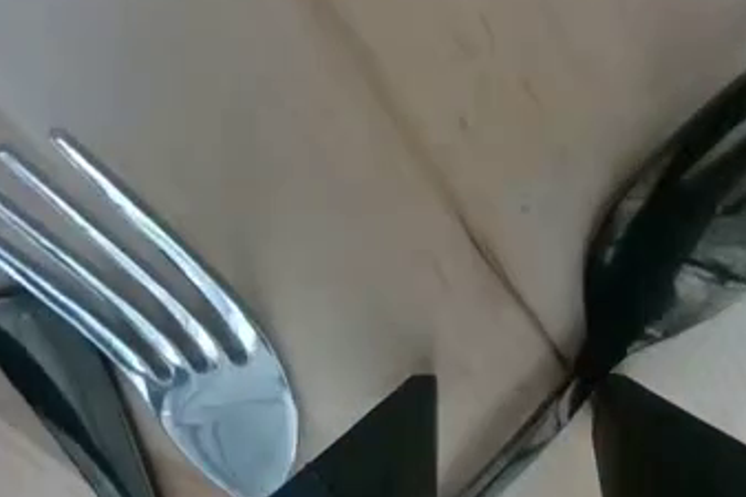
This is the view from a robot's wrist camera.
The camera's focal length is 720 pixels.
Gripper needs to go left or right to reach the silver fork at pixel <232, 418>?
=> Left.
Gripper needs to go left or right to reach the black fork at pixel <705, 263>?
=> Right.
